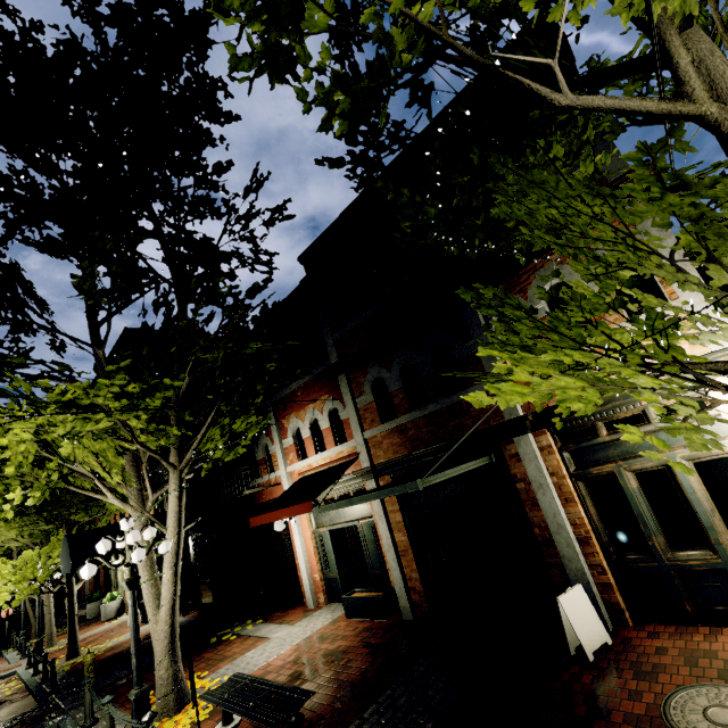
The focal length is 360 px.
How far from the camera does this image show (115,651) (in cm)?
1291

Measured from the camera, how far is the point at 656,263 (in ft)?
7.95

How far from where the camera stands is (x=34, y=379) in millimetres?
7203

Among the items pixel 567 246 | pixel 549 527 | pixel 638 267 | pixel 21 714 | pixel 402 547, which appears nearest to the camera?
pixel 638 267

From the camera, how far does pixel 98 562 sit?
1259 cm

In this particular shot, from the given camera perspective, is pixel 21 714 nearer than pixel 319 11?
No

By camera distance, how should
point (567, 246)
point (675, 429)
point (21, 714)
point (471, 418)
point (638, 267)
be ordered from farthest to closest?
point (21, 714), point (471, 418), point (567, 246), point (638, 267), point (675, 429)

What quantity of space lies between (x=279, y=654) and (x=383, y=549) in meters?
3.25

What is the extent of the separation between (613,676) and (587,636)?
54cm

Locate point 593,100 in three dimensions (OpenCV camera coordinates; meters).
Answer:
(1.43, -1.64, 2.27)

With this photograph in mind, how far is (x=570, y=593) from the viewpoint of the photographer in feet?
17.7

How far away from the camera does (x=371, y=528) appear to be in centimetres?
1001

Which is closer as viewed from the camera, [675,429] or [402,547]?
[675,429]

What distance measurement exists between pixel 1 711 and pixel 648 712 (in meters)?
16.3

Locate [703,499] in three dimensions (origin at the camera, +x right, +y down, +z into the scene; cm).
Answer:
(477, 191, 511)

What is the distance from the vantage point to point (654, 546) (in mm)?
5418

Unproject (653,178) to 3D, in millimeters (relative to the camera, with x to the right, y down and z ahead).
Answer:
(1461, -939, 1837)

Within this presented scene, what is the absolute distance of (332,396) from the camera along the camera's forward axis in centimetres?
1095

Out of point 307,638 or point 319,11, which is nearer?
point 319,11

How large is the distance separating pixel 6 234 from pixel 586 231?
12652 millimetres

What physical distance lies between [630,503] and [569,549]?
3.97 ft

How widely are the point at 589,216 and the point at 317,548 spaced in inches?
459

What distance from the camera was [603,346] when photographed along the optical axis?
2758mm
